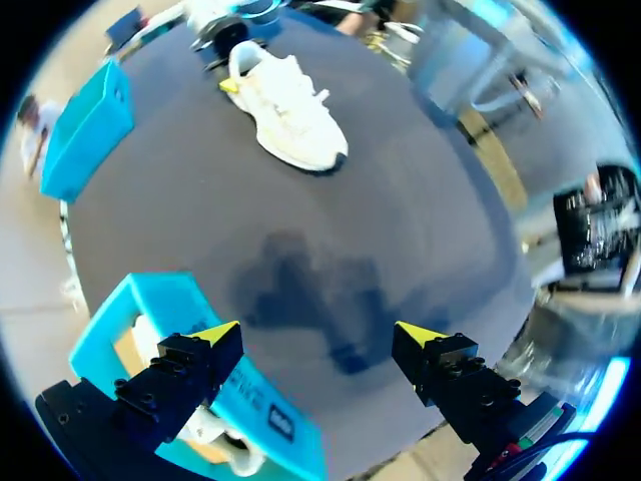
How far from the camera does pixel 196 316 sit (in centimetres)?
23.7

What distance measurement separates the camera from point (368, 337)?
0.311 metres

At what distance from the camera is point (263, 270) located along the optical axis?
12.03 inches

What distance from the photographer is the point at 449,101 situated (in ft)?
1.911

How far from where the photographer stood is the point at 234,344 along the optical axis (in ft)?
0.301

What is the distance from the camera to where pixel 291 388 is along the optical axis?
0.947 feet

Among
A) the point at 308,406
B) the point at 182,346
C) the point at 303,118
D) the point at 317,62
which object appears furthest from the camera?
the point at 317,62

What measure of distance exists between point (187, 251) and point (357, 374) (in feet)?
1.126

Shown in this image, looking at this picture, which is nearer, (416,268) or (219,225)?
(219,225)

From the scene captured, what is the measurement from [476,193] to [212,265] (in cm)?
53.6

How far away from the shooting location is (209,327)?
0.817 feet

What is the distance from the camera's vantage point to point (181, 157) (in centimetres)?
30.9

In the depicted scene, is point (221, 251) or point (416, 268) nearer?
point (221, 251)

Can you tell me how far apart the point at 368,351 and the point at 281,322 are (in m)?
0.147

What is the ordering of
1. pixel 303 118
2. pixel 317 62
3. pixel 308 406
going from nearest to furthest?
pixel 303 118 → pixel 308 406 → pixel 317 62

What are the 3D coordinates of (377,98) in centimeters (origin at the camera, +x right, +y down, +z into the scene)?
(12.5, -31.4, 36.3)

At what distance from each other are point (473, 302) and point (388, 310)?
0.206 meters

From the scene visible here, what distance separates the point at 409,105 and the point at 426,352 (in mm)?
495

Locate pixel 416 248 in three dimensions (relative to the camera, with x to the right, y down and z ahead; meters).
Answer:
(0.166, 0.005, 0.335)

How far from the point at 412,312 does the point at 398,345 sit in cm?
26.9

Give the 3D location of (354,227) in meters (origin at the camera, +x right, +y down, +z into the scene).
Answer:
(0.055, -0.027, 0.327)

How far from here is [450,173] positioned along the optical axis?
36.1cm

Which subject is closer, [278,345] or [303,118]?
[303,118]
